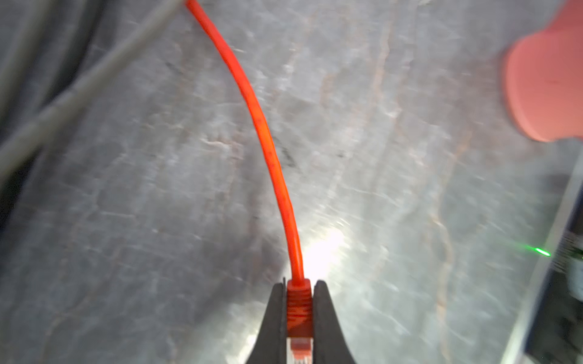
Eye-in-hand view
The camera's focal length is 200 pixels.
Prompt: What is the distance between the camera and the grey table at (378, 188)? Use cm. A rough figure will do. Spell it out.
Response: fourteen centimetres

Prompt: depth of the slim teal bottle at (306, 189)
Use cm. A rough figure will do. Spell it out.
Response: not visible

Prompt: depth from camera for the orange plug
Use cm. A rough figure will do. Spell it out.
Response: eight centimetres

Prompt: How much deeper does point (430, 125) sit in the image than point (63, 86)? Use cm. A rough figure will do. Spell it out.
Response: six centimetres

